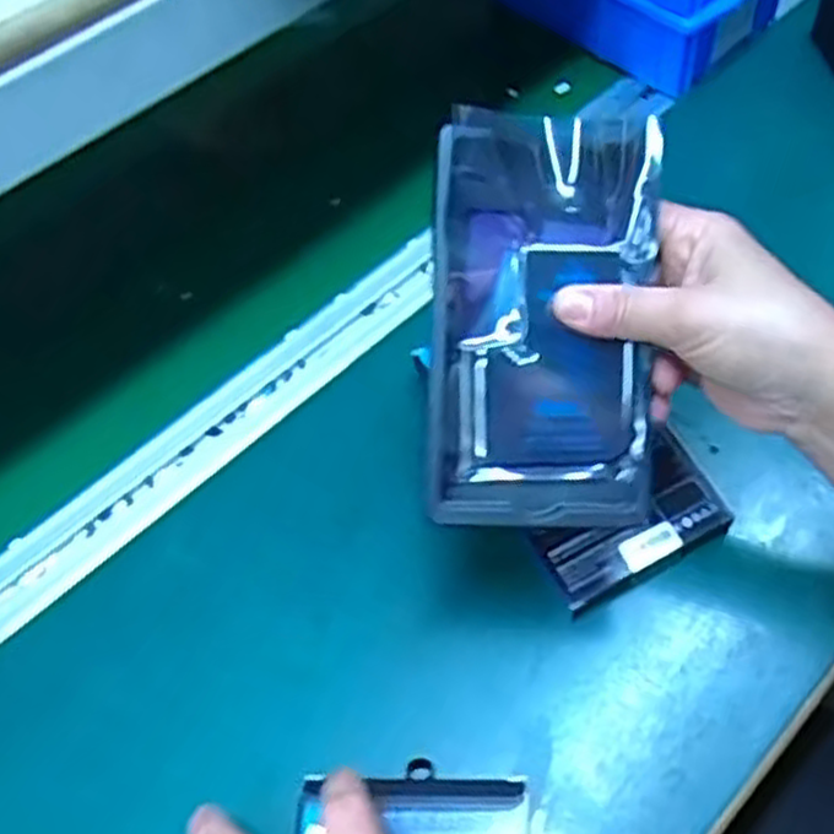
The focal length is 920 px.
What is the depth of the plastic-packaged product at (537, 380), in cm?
38.0
